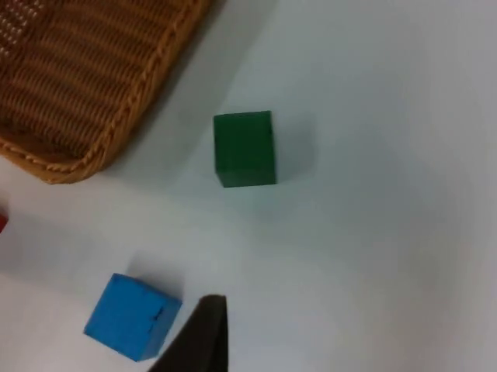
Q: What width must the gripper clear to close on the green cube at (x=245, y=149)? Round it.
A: About 5cm.
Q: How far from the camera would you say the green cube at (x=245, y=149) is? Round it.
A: Roughly 38cm.
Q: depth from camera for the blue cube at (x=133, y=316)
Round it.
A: About 36cm.
